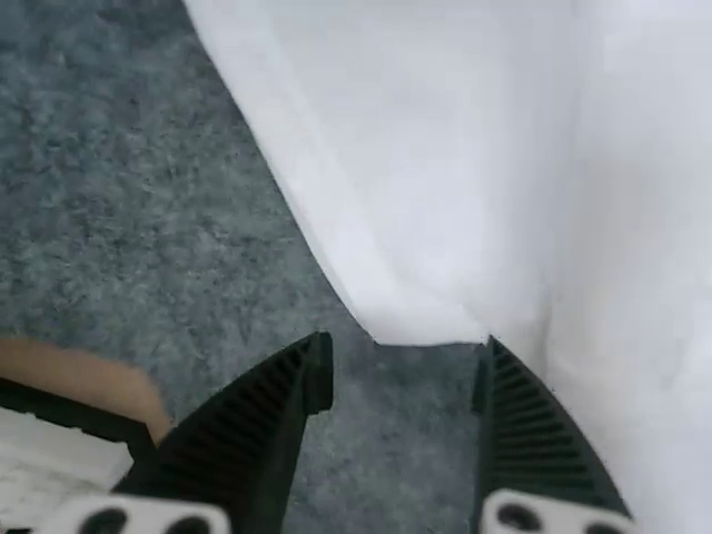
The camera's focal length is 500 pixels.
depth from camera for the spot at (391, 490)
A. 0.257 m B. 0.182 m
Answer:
B. 0.182 m
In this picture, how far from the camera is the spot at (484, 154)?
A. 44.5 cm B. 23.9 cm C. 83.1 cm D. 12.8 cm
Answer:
D. 12.8 cm
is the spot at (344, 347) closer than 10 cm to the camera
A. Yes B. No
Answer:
B. No
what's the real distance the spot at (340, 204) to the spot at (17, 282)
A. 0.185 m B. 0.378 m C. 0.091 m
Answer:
C. 0.091 m
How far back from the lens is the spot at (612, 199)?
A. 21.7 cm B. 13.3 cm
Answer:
B. 13.3 cm
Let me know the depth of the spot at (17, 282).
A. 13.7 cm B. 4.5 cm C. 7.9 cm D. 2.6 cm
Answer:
A. 13.7 cm
